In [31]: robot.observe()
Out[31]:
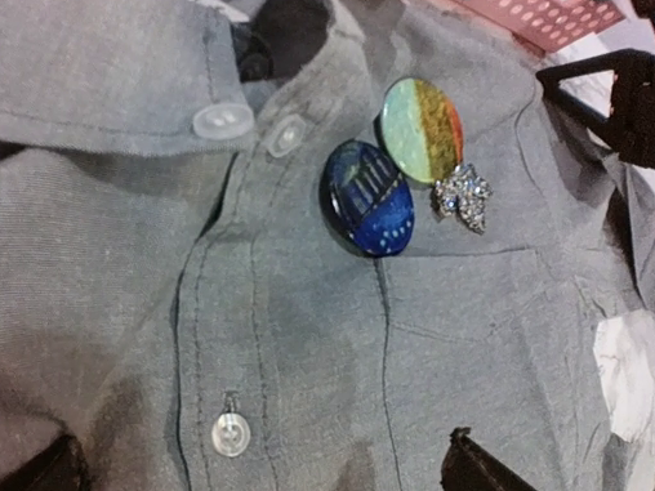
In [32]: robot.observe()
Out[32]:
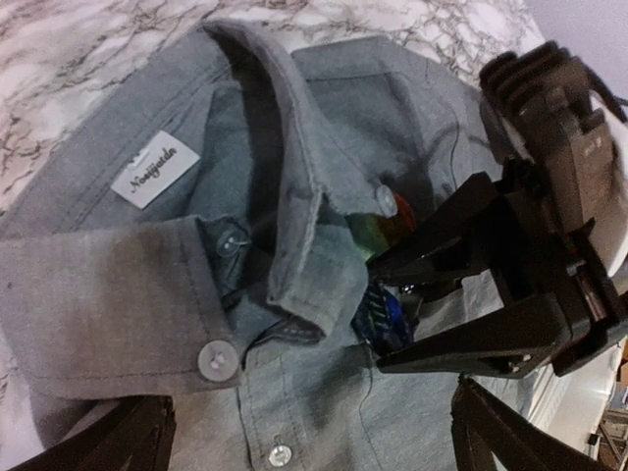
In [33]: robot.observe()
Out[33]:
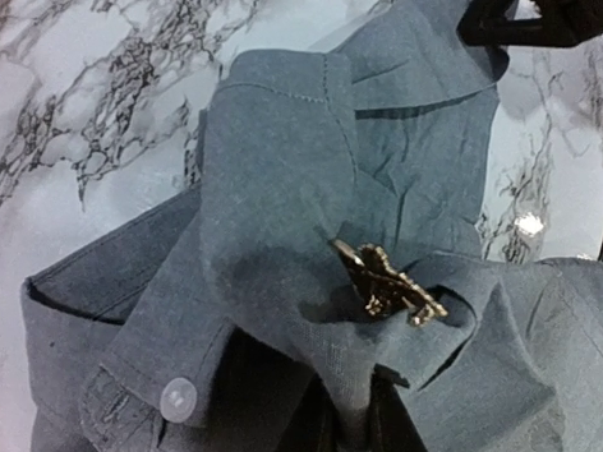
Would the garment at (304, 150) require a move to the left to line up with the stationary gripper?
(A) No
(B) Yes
A
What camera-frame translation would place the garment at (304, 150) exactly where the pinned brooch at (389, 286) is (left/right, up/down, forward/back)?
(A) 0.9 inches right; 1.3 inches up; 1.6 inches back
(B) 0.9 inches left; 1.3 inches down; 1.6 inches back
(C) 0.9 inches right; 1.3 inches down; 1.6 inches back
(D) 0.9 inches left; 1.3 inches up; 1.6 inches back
C
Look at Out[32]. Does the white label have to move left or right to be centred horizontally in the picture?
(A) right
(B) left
A
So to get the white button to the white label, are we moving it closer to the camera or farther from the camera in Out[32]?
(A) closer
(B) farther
B
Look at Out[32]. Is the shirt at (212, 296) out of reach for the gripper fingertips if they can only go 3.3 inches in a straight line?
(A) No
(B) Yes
A
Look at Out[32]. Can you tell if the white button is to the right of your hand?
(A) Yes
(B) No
B
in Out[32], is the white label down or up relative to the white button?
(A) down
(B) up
B
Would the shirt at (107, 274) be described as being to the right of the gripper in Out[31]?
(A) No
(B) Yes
A
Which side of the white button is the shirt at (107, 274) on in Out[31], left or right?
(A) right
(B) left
B
